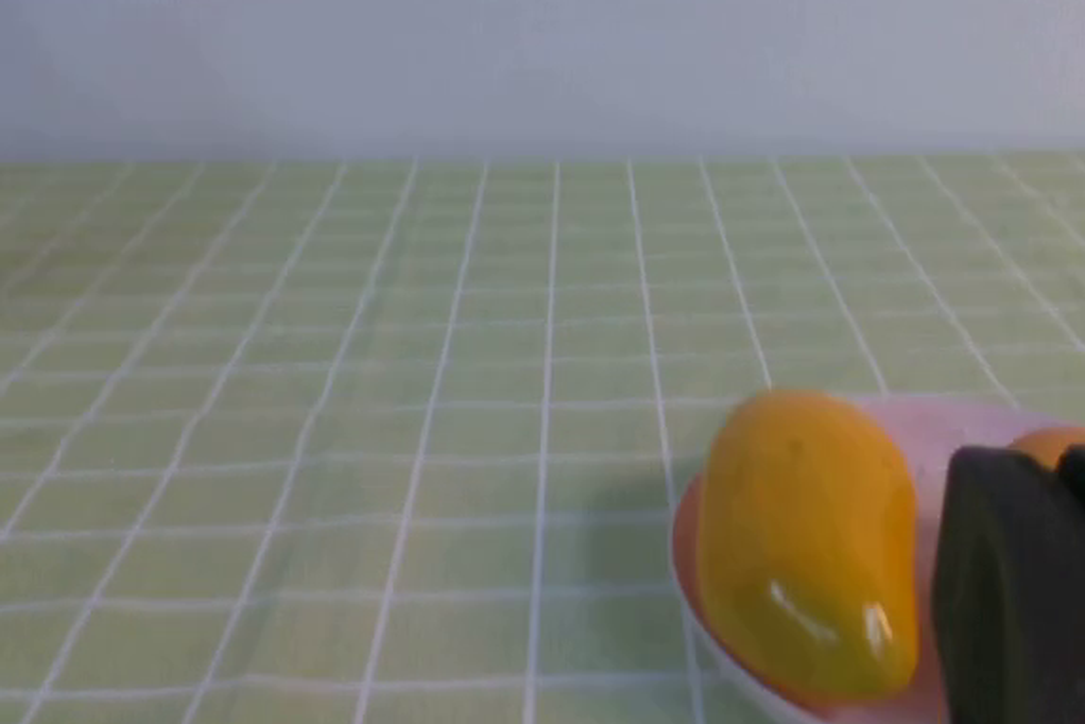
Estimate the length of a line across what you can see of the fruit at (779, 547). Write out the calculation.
Physical size ~ 6.0 cm
Edges: (698, 547), (913, 547)
Size in pixels = 913 - 698 = 215 px
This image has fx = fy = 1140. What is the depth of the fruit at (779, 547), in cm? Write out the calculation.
Depth = focal length * physical size / size in pixels = 1140 * 6.0 / 215 = 31.8 cm
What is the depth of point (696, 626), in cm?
33.0
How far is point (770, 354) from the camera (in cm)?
51.5
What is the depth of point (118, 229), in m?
0.673
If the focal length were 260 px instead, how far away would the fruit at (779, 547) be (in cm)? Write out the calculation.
Depth = focal length * physical size / size in pixels = 260 * 6.0 / 215 = 7.3 cm
